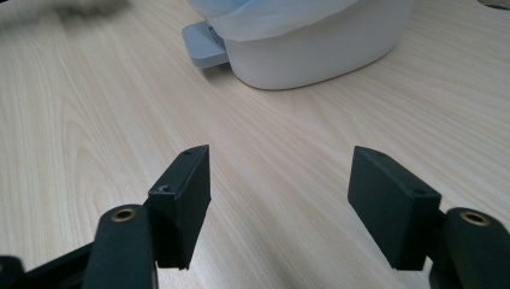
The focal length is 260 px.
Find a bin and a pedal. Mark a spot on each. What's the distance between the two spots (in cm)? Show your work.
Bin: pixel (319, 54), depth ≈ 21.2 cm
Pedal: pixel (206, 45), depth ≈ 24.4 cm
Offset across the image ≈ 10.0 cm
Depth offset = 24.4 − 21.2 = 3.2 cm
Straight-line distance = √(offset across the image² + depth offset²) = √(10.0² + 3.2²) = 10.5 cm
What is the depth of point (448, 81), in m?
0.223
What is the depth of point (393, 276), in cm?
14.0
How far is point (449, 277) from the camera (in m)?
0.063
